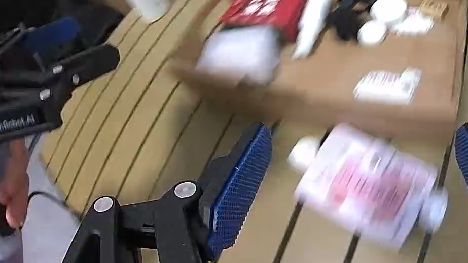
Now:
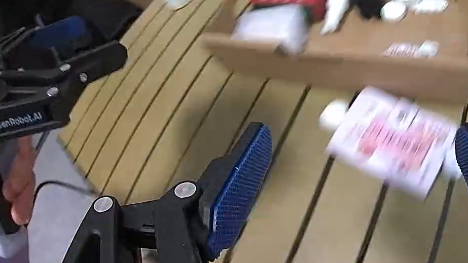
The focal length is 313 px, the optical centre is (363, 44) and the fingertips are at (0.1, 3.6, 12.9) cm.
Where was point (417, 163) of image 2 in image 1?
[392, 212]
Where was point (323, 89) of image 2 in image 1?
[294, 123]
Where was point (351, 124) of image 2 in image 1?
[321, 166]
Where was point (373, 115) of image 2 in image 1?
[346, 158]
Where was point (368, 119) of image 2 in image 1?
[339, 162]
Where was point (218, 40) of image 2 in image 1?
[183, 68]
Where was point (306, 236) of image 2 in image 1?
out of view
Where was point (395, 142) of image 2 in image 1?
[368, 189]
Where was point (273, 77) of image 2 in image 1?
[238, 112]
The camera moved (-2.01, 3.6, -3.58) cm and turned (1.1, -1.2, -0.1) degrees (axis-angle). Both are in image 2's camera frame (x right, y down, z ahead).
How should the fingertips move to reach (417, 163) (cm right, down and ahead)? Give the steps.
Same point in image 1: (392, 212)
Lens distortion: too large to triangulate
Depth ≈ 26.0 cm
Right of the camera ≈ 4.7 cm
Down from the camera ≈ 10.6 cm
From the fingertips = (right, down, depth) - fingertips = (4.7, 10.6, 26.0) - (0.1, 3.6, 12.9) = (4.6, 7.0, 13.1) cm
Would the fingertips close on that exact spot? no
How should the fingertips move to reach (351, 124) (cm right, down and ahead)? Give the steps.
Same point in image 1: (321, 166)
Lens distortion: too large to triangulate
Depth ≈ 29.3 cm
Right of the camera ≈ -1.2 cm
Down from the camera ≈ 7.7 cm
From the fingertips = (right, down, depth) - fingertips = (-1.2, 7.7, 29.3) - (0.1, 3.6, 12.9) = (-1.3, 4.1, 16.4) cm
Would the fingertips close on that exact spot? no
